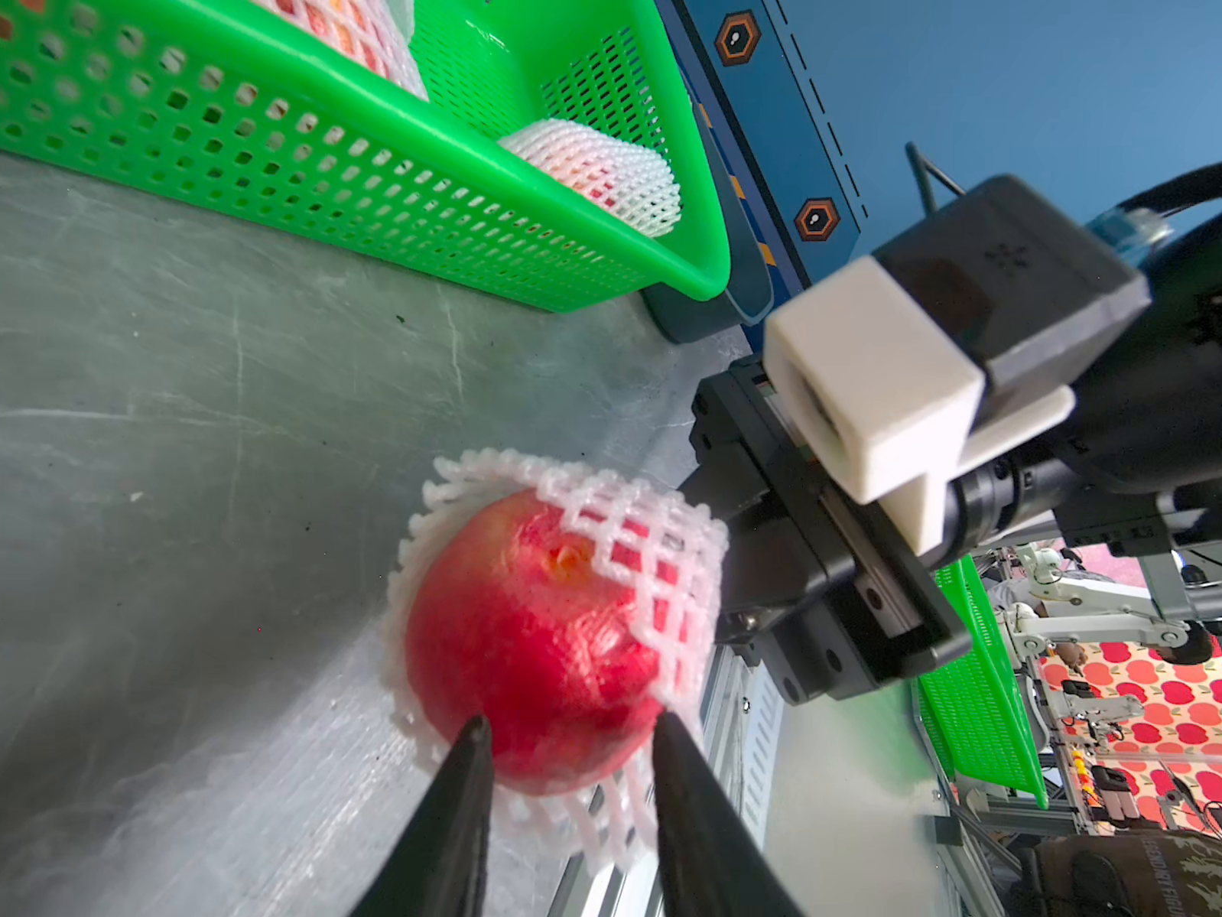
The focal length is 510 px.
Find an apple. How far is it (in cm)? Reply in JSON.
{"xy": [524, 651], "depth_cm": 9.2}
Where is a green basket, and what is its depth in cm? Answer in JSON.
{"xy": [188, 100], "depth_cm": 12.6}
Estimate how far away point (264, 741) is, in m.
0.15
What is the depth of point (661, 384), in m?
0.41
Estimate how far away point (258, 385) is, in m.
0.18
